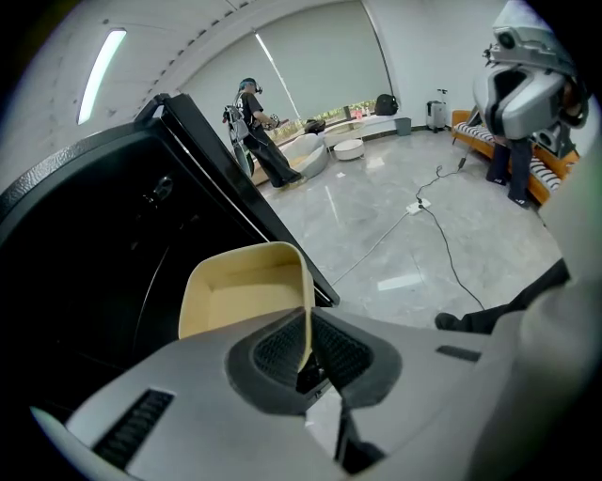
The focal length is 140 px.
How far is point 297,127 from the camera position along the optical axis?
2286 millimetres

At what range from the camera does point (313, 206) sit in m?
1.584

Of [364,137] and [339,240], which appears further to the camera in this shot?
[364,137]

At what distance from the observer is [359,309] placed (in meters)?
0.796

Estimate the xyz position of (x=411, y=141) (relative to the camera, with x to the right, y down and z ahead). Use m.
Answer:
(1.764, -1.603, 1.689)

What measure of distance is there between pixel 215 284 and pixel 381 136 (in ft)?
10.394

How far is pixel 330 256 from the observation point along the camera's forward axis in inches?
43.88

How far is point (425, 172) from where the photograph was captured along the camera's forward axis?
1211 mm

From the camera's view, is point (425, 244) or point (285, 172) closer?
point (425, 244)

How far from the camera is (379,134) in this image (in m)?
2.065

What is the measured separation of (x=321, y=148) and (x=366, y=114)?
1337mm

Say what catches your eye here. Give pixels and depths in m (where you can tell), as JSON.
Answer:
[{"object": "pale yellow container", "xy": [243, 300], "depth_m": 0.155}, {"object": "open black mini fridge", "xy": [89, 255]}]

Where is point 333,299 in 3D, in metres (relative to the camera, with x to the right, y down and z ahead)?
(0.173, 0.337, 0.757)

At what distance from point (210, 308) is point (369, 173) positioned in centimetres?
192.9

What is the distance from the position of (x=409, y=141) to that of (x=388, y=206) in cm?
171.2

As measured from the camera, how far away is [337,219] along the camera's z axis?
1.321m

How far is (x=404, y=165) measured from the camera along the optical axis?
140.4cm

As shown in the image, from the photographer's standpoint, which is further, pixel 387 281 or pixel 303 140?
pixel 303 140
